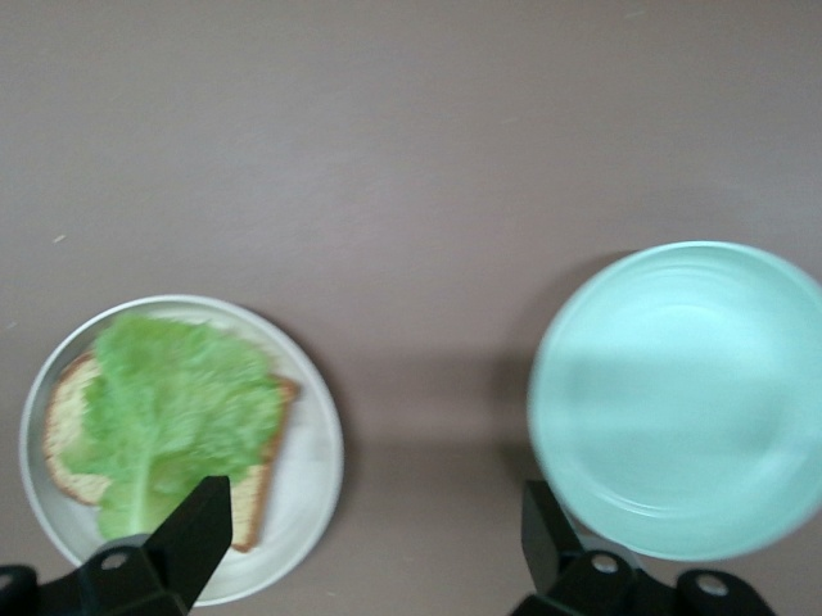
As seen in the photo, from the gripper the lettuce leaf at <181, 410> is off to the left.
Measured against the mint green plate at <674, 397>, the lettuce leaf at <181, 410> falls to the left in the image.
